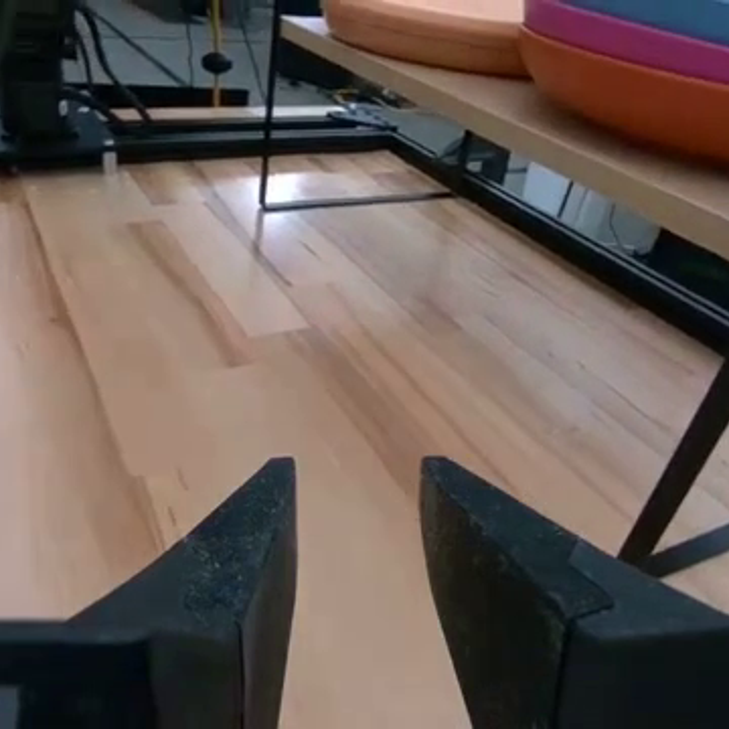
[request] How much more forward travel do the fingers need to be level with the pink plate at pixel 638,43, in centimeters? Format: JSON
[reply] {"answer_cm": 15.8}
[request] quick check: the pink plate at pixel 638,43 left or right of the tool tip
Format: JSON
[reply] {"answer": "right"}
